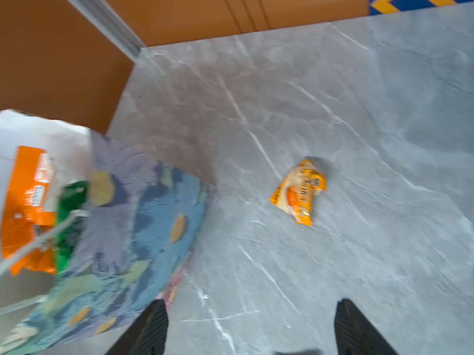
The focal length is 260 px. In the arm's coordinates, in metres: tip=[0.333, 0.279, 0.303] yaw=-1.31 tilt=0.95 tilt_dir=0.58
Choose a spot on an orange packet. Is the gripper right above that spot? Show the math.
Orange packet: pixel (303, 183)
Spot straight below the gripper: (338, 298)
Error right in the image ≈ -0.029 m
Error up in the image ≈ 0.143 m
Image right, in the arm's axes = (cos(yaw), sin(yaw)) = (cos(-1.31), sin(-1.31)) = (0.258, -0.966)
Image up, in the arm's axes = (-sin(yaw), cos(yaw)) = (0.966, 0.258)
Move = error right · image right + error up · image up = -0.029 · (0.258, -0.966) + 0.143 · (0.966, 0.258) = (0.131, 0.065) m
Target = tip + move = (0.333, 0.279) + (0.131, 0.065) = (0.464, 0.344) m
Length of the move = √(0.131² + 0.065²) = 0.146 m
Lined up (within 0.02 m)? 0.146 ≥ 0.02, so no
